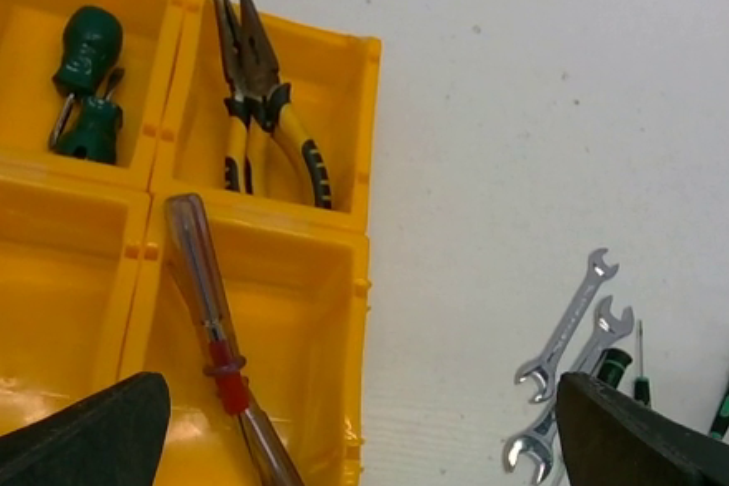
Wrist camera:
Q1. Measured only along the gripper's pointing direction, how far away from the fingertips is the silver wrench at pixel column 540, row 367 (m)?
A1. About 0.184 m.

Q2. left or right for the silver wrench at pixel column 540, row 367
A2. Right.

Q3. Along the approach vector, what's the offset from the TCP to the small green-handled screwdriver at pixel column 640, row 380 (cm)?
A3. About 19.0 cm.

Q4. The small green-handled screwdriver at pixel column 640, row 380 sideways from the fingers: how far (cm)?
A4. 20.1 cm right.

